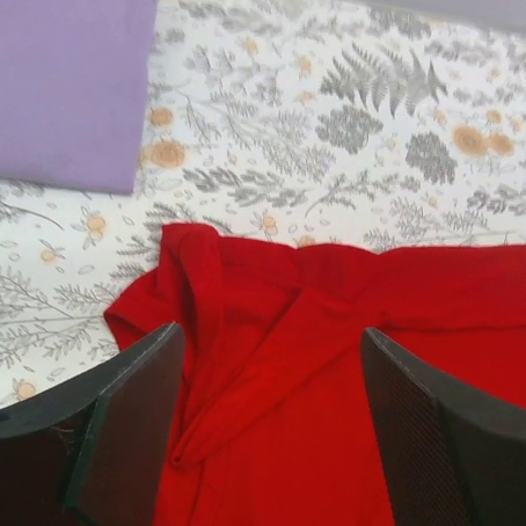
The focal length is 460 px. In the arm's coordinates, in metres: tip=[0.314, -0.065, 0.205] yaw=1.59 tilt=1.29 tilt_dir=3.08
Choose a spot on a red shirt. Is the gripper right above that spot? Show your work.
Red shirt: at (272, 473)
Where the gripper would land: (202, 407)
Gap right in the image ≈ 0.051 m
Gap up in the image ≈ -0.041 m
Image right, in the arm's axes = (cos(yaw), sin(yaw)) = (cos(1.59), sin(1.59)) = (-0.019, 1.000)
Image up, in the arm's axes = (-sin(yaw), cos(yaw)) = (-1.000, -0.019)
Move = gap right × image right + gap up × image up = 0.051 × (-0.019, 1.000) + (-0.041) × (-1.000, -0.019) = (0.040, 0.052) m
New position = tip + move = (0.314, -0.065) + (0.040, 0.052) = (0.354, -0.013) m
Distance to move = √(0.040² + 0.052²) = 0.066 m
Lined up (within 0.02 m)? 0.066 ≥ 0.02, so no
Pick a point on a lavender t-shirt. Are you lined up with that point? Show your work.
Lavender t-shirt: at (30, 88)
Where the gripper would land: (202, 407)
Gap right in the image ≈ -0.153 m
Gap up in the image ≈ 0.234 m
Image right, in the arm's axes = (cos(yaw), sin(yaw)) = (cos(1.59), sin(1.59)) = (-0.019, 1.000)
Image up, in the arm's axes = (-sin(yaw), cos(yaw)) = (-1.000, -0.019)
Move = gap right × image right + gap up × image up = -0.153 × (-0.019, 1.000) + 0.234 × (-1.000, -0.019) = (-0.231, -0.157) m
New position = tip + move = (0.314, -0.065) + (-0.231, -0.157) = (0.083, -0.222) m
Distance to move = √((-0.231)² + (-0.157)²) = 0.279 m
Lined up (within 0.02 m)? 0.279 ≥ 0.02, so no
